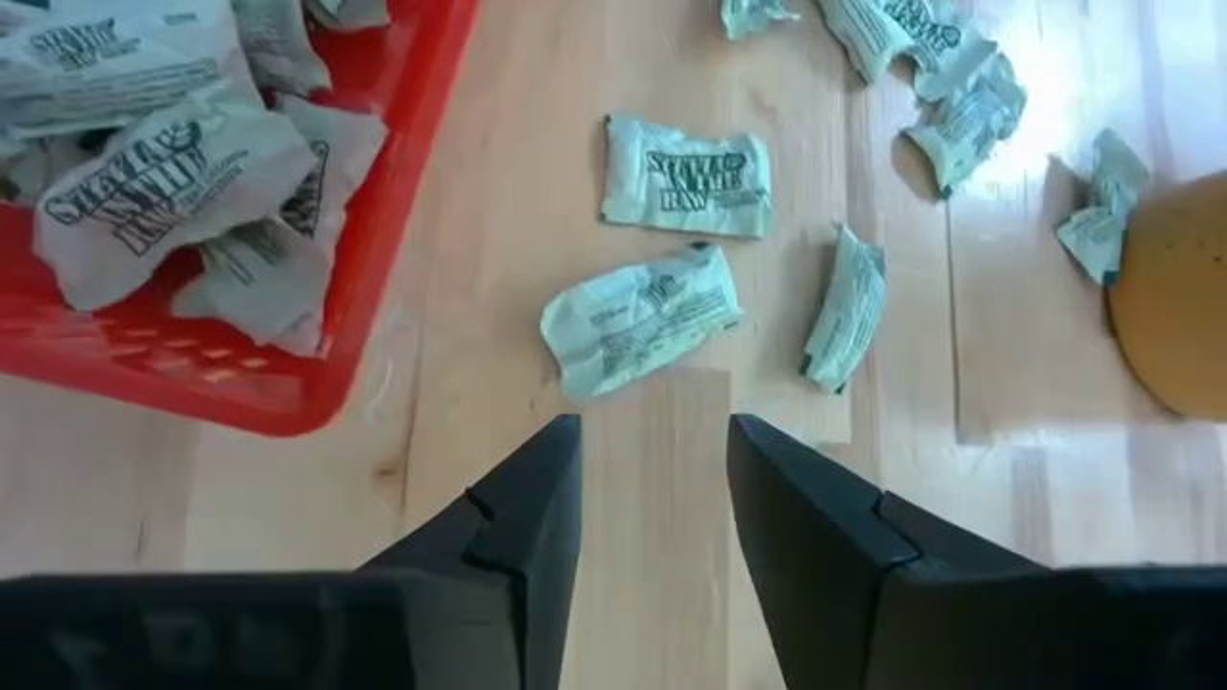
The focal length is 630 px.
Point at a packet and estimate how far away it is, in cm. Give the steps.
Pixel: (641, 315)
Endpoints: (623, 269), (660, 366)
Size in pixels = √((660 − 623)² + (366 − 269)²) = 104 px
Actual size ≈ 2.8 cm
Distance = focal length × actual size ÷ size in pixels = 630 × 2.8 ÷ 104 = 17.0 cm
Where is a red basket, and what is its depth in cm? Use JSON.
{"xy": [244, 399], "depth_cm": 9.1}
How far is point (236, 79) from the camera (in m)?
0.124
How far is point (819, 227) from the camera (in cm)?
20.2
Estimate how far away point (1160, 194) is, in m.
0.242
